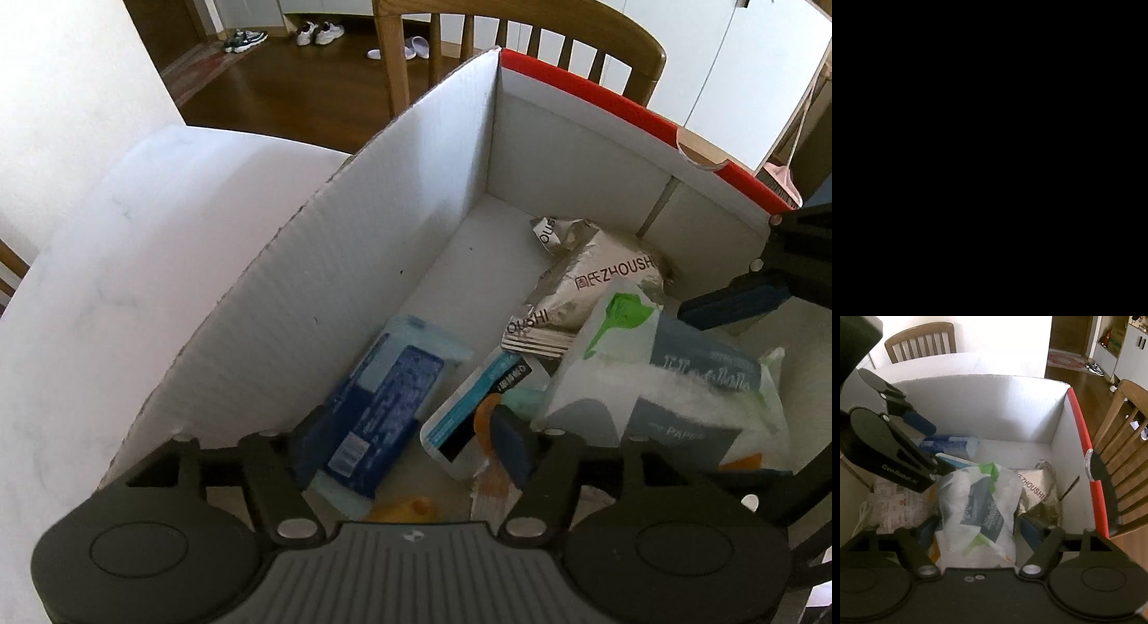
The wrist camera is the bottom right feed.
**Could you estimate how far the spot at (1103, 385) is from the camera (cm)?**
It's 179.1 cm away.

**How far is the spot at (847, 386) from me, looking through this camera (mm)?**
85 mm.

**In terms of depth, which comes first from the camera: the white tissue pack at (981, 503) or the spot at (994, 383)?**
The white tissue pack at (981, 503) sits closer.

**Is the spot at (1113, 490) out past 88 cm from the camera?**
No.

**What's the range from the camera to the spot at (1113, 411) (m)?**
0.522 m.

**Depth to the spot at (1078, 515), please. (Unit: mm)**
134 mm, roughly.

